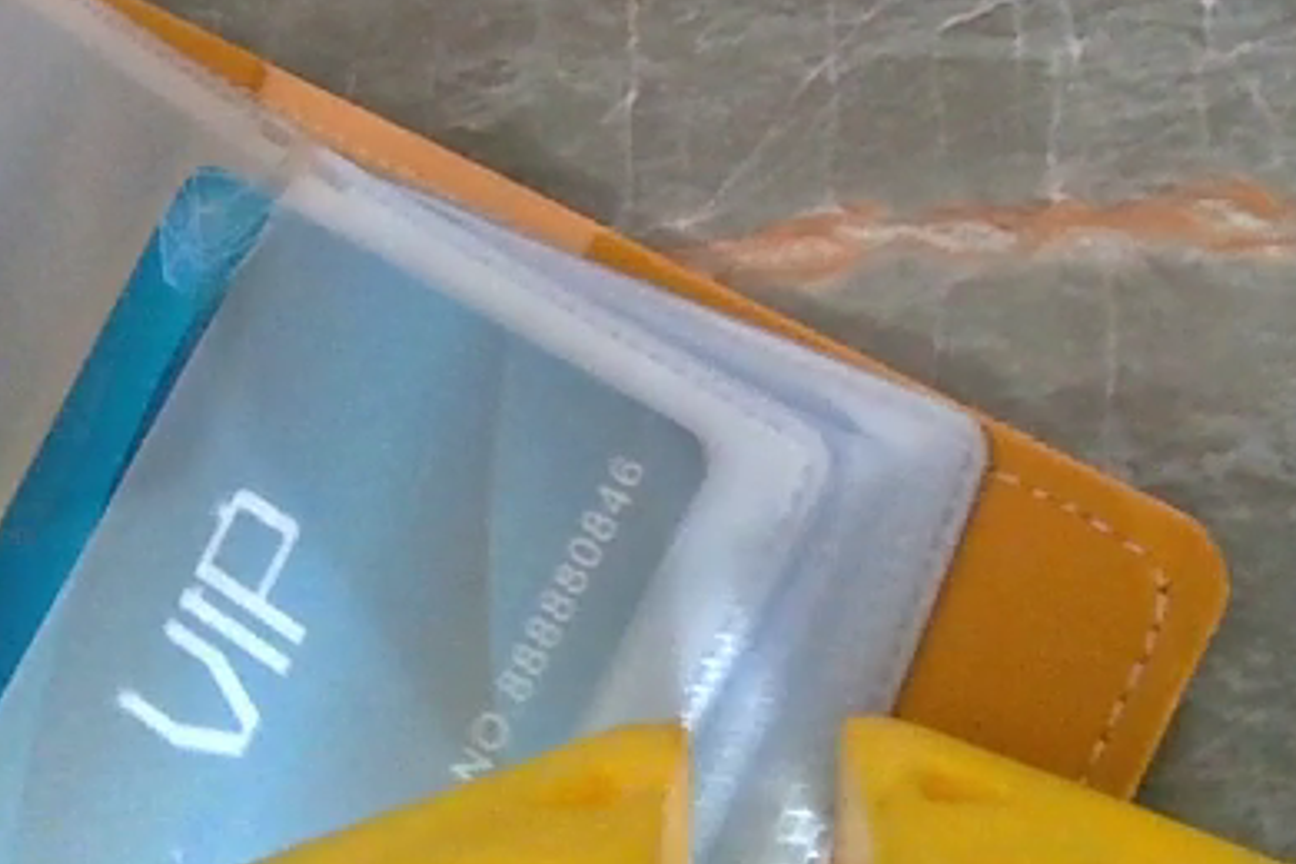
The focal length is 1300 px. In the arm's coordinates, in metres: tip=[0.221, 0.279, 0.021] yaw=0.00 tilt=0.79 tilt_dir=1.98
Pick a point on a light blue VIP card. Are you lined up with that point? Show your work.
Light blue VIP card: at (360, 573)
Going straight down, the gripper lands at: (773, 783)
Error right in the image ≈ -0.031 m
Error up in the image ≈ 0.015 m
Image right, in the arm's axes = (cos(yaw), sin(yaw)) = (cos(0.00), sin(0.00)) = (1.000, 0.000)
Image up, in the arm's axes = (-sin(yaw), cos(yaw)) = (0.000, 1.000)
Move = error right × image right + error up × image up = -0.031 × (1.000, 0.000) + 0.015 × (0.000, 1.000) = (-0.031, 0.015) m
New position = tip + move = (0.221, 0.279) + (-0.031, 0.015) = (0.190, 0.294) m
Length of the move = √((-0.031)² + 0.015²) = 0.034 m
Lined up (within 0.02 m)? 0.034 ≥ 0.02, so no
